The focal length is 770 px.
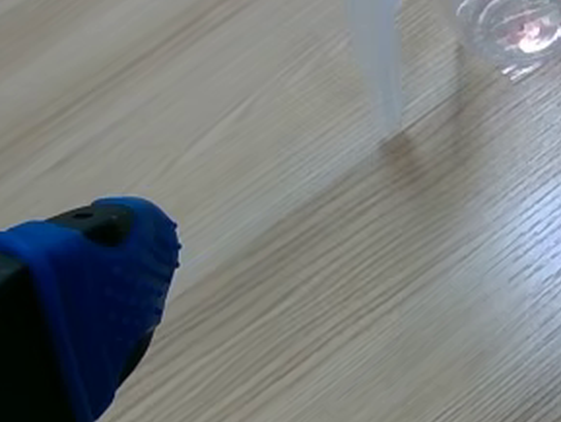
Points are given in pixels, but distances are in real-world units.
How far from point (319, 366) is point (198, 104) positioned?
0.618 ft

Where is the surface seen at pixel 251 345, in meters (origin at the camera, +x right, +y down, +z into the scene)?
(-0.012, 0.059, 0.346)

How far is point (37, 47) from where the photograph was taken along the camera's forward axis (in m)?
0.55

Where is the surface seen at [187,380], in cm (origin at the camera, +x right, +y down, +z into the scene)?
(-4.0, 7.5, 35.0)

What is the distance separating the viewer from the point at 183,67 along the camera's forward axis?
1.559 ft

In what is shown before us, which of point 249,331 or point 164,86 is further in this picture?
point 164,86

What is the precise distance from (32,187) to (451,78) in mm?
249

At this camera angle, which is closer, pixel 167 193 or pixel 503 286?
pixel 503 286

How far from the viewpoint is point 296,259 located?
361 millimetres

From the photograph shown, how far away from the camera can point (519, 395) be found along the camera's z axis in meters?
0.28

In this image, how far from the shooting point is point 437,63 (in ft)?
1.28

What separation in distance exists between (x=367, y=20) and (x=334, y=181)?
0.266 feet

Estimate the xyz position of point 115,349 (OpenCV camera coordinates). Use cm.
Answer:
(-2.1, 1.8, 10.5)

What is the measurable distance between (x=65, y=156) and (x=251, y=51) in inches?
4.92

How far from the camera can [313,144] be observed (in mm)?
396

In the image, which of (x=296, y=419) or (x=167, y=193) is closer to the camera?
(x=296, y=419)

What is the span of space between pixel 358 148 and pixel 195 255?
0.10 meters

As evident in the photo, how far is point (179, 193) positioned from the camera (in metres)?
0.42

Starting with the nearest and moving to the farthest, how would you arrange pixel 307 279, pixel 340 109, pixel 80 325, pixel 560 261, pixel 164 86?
pixel 80 325, pixel 560 261, pixel 307 279, pixel 340 109, pixel 164 86

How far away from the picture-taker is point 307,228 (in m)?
0.37

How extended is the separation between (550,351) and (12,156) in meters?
0.35

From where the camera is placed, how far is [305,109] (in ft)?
1.35

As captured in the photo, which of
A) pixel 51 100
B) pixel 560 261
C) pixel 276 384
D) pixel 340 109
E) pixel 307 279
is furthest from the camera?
pixel 51 100
